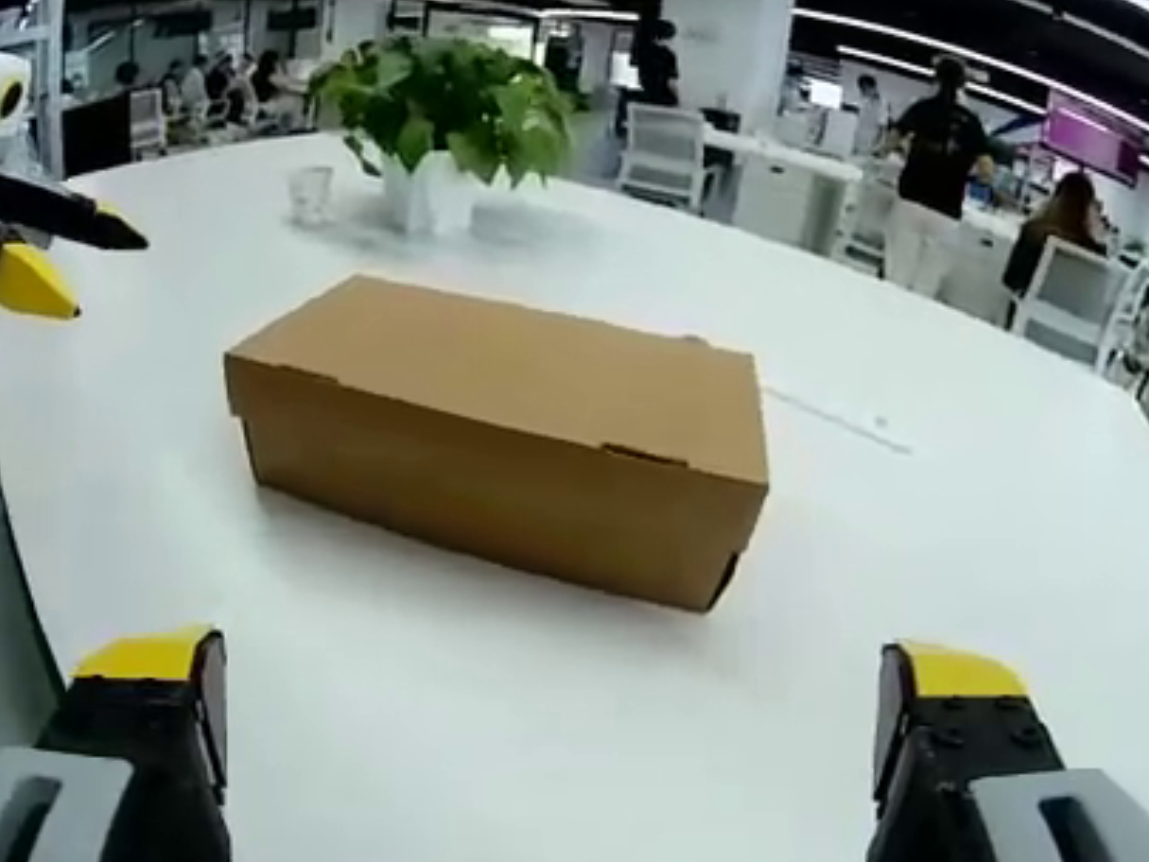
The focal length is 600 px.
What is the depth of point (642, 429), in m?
0.29
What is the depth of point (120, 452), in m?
0.35
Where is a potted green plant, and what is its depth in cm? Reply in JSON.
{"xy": [438, 114], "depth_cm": 73.2}
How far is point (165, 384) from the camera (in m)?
0.43
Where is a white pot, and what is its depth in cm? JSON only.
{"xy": [429, 199], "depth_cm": 82.6}
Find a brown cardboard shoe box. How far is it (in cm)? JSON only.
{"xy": [568, 449], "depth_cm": 27.4}
